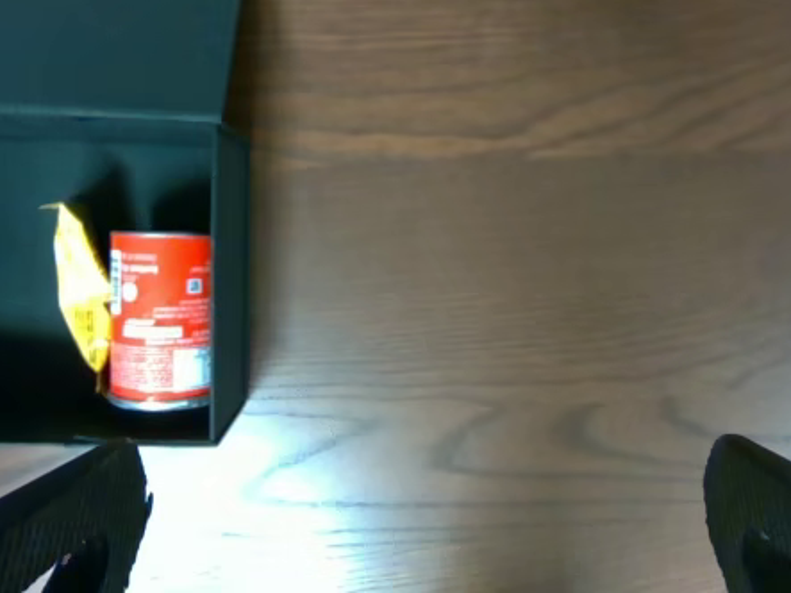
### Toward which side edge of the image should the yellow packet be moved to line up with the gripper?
right

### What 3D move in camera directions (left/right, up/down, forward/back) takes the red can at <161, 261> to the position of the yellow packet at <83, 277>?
0.057 m left, 0.009 m down, 0.021 m forward

